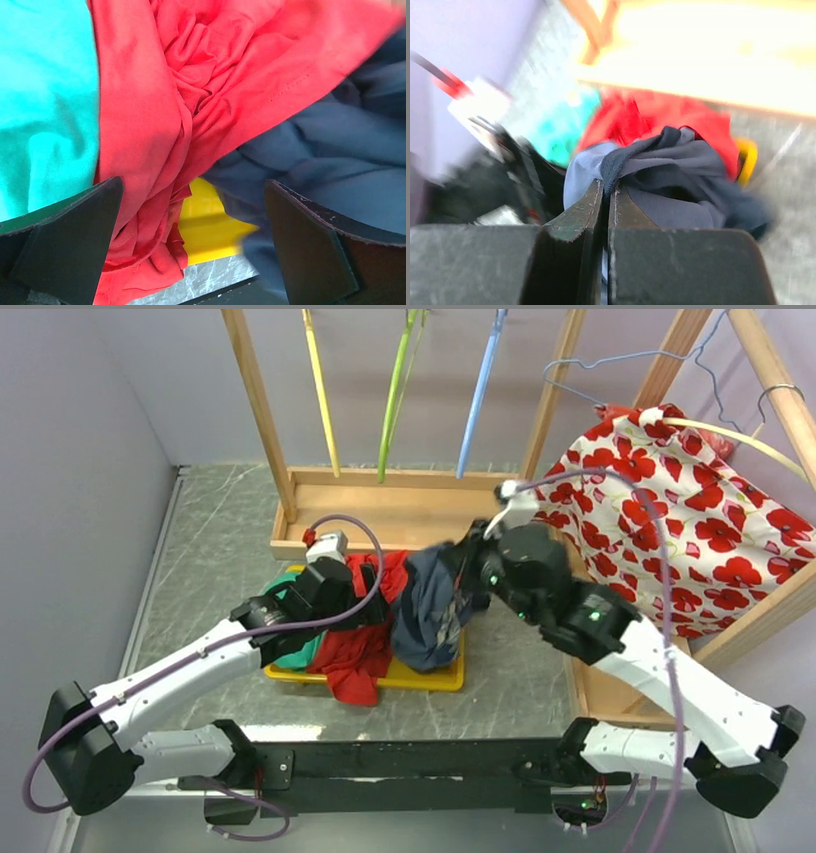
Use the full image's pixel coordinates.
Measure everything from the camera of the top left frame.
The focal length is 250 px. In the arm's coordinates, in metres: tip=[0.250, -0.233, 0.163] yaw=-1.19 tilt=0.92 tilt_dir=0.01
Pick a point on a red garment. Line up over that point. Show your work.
Red garment: at (145, 127)
Where the gripper would land: (174, 176)
Gap right in the picture ~ -0.024 m
Gap up in the picture ~ 0.033 m
Picture right, in the arm's axes = (cos(yaw), sin(yaw)) = (cos(-1.19), sin(-1.19)) = (0.372, -0.928)
Picture up, in the arm's axes = (-sin(yaw), cos(yaw)) = (0.928, 0.372)
Move = gap right * picture right + gap up * picture up = -0.024 * (0.372, -0.928) + 0.033 * (0.928, 0.372) = (0.022, 0.035) m
New position = tip + move = (0.250, -0.233) + (0.022, 0.035) = (0.272, -0.198) m
Distance to move = sqrt(0.022**2 + 0.035**2) = 0.041 m
Lined up before moving (within 0.02 m)? 0.041 >= 0.02, so no
